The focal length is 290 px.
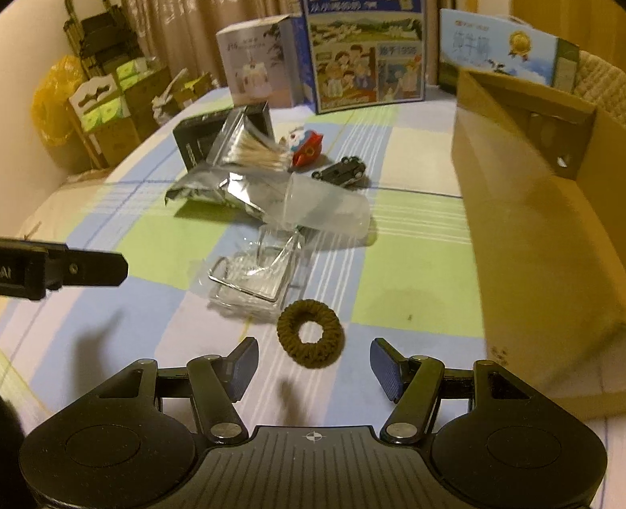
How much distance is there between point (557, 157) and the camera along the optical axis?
29.5cm

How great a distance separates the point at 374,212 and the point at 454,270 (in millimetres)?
102

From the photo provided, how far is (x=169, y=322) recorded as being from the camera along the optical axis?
9.08 inches

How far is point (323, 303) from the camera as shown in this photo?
21.3cm

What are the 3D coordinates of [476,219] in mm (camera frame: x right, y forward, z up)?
(147, 242, 33)

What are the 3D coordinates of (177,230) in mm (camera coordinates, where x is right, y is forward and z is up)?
(-154, 318, 28)

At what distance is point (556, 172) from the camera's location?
12.16 inches

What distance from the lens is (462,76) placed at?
0.255 meters

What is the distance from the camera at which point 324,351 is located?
0.627 ft

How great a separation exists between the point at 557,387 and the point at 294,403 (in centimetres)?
15.3

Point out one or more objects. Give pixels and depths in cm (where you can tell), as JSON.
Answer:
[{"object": "brown hair tie", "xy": [309, 334]}, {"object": "black toy car", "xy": [342, 171], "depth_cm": 32.3}, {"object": "clear plastic cup", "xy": [326, 209]}, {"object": "open cardboard box", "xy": [534, 204], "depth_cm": 12.1}]

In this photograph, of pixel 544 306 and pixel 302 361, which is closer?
pixel 544 306

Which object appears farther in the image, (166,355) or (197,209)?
(197,209)

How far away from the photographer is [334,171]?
326 mm

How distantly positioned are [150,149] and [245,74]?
236 millimetres

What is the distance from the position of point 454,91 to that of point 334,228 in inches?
20.45

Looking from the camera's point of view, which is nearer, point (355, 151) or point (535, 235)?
point (535, 235)

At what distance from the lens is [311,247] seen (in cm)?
27.3
